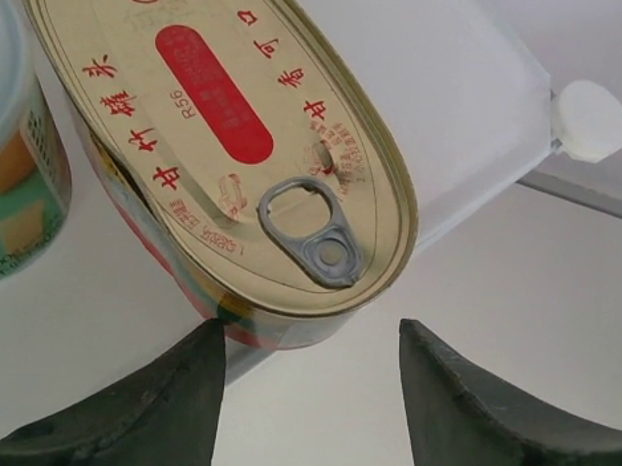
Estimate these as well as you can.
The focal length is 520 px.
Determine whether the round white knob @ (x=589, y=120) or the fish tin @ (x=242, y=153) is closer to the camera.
The fish tin
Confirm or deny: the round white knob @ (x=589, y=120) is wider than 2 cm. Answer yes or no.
Yes
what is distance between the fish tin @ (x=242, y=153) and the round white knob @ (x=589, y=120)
16.4 cm
